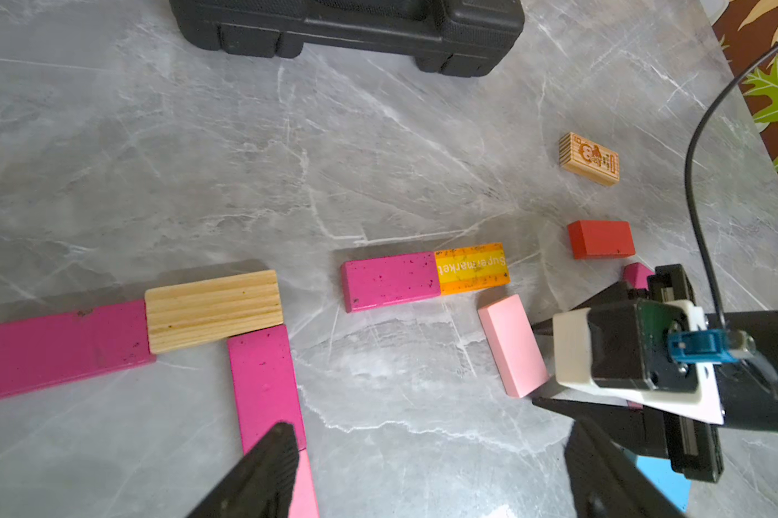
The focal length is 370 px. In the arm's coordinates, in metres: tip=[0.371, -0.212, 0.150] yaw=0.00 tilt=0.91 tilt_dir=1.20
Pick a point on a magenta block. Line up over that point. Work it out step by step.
Magenta block: pixel (27, 355)
Where the gripper would land: (331, 411)
Error right in the image: about -0.131 m
Error up in the image: about 0.025 m
Image right, in the arm's axes = (cos(yaw), sin(yaw)) = (cos(0.00), sin(0.00)) = (1.000, 0.000)
Image up, in the arm's axes = (-sin(yaw), cos(yaw)) = (0.000, 1.000)
Move = error right * image right + error up * image up = -0.131 * (1.000, 0.000) + 0.025 * (0.000, 1.000) = (-0.131, 0.025) m
Goal = tip + move = (0.371, -0.212) + (-0.131, 0.025) = (0.240, -0.187) m
Distance to move = sqrt((-0.131)^2 + 0.025^2) = 0.133 m
Lined up already (within 0.02 m)? 0.133 >= 0.02, so no
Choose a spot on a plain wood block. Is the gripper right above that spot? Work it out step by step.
Plain wood block: pixel (211, 310)
Where the gripper would land: (331, 411)
Error right in the image: about -0.067 m
Error up in the image: about 0.047 m
Image right, in the arm's axes = (cos(yaw), sin(yaw)) = (cos(0.00), sin(0.00)) = (1.000, 0.000)
Image up, in the arm's axes = (-sin(yaw), cos(yaw)) = (0.000, 1.000)
Move = error right * image right + error up * image up = -0.067 * (1.000, 0.000) + 0.047 * (0.000, 1.000) = (-0.067, 0.047) m
Goal = tip + move = (0.371, -0.212) + (-0.067, 0.047) = (0.304, -0.165) m
Distance to move = sqrt((-0.067)^2 + 0.047^2) = 0.082 m
Lined up (within 0.02 m)? 0.082 >= 0.02, so no
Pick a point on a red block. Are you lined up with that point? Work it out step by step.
Red block: pixel (596, 239)
Where the gripper would land: (331, 411)
Error right in the image: about 0.209 m
Error up in the image: about 0.120 m
Image right, in the arm's axes = (cos(yaw), sin(yaw)) = (cos(0.00), sin(0.00)) = (1.000, 0.000)
Image up, in the arm's axes = (-sin(yaw), cos(yaw)) = (0.000, 1.000)
Move = error right * image right + error up * image up = 0.209 * (1.000, 0.000) + 0.120 * (0.000, 1.000) = (0.209, 0.120) m
Goal = tip + move = (0.371, -0.212) + (0.209, 0.120) = (0.580, -0.092) m
Distance to move = sqrt(0.209^2 + 0.120^2) = 0.241 m
Lined up (within 0.02 m)? 0.241 >= 0.02, so no
